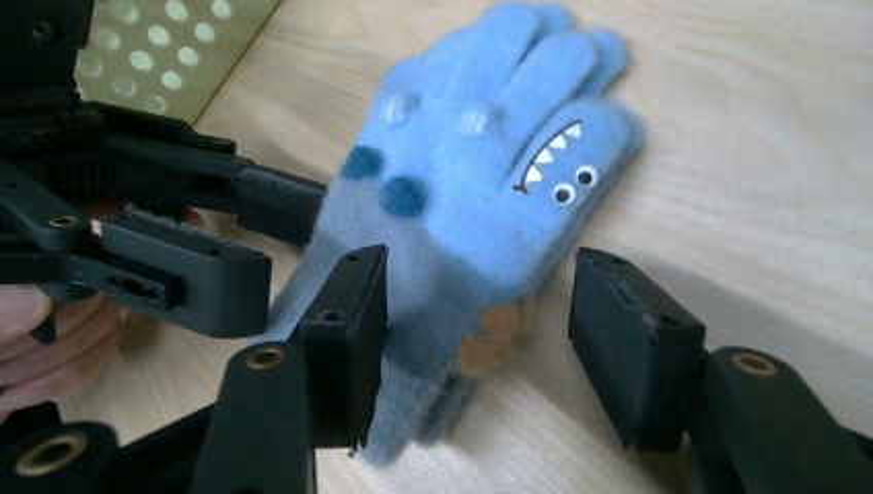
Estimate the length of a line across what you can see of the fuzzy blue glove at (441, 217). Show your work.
Real size ~ 7.0 cm
Endpoints: (348, 158), (545, 282)
Apparent size = sqrt((545 - 348)**2 + (282 - 158)**2) = 233 px
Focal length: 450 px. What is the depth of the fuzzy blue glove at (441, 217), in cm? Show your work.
Distance = focal length * real size / apparent size = 450 * 7.0 / 233 = 13.5 cm
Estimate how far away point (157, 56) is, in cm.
21.8
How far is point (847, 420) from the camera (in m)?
0.084
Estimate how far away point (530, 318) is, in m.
0.120
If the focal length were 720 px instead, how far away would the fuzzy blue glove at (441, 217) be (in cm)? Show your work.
Distance = focal length * real size / apparent size = 720 * 7.0 / 233 = 21.6 cm
